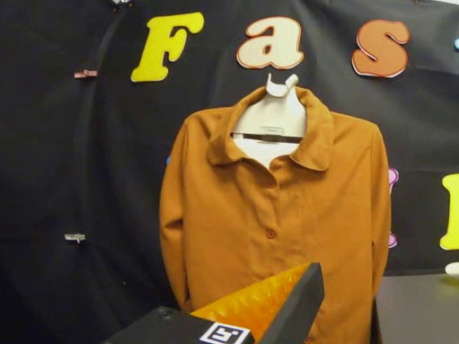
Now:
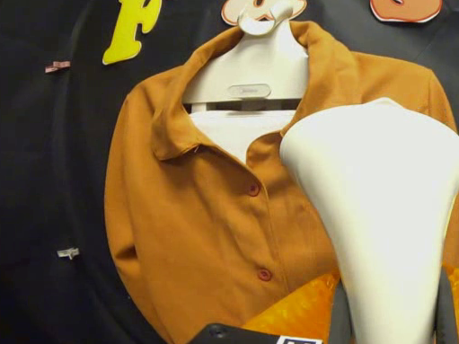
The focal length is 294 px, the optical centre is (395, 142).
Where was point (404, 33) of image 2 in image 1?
[376, 85]
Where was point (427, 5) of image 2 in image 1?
[395, 63]
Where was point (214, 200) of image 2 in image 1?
[247, 190]
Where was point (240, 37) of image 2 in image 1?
[264, 94]
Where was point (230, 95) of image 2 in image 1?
[260, 131]
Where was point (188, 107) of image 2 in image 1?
[231, 135]
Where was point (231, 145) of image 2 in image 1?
[261, 160]
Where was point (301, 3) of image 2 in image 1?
[299, 55]
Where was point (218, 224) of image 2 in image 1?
[247, 204]
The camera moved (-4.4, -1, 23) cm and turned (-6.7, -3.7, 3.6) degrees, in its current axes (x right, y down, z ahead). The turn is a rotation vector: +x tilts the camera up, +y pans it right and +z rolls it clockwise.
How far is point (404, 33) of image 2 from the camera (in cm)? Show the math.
Match in image 1: (376, 85)
Lens distortion: too large to triangulate
Estimated depth ≈ 70.6 cm
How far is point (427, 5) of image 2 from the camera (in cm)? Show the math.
Match in image 1: (395, 63)
Lens distortion: too large to triangulate
Estimated depth ≈ 70.6 cm
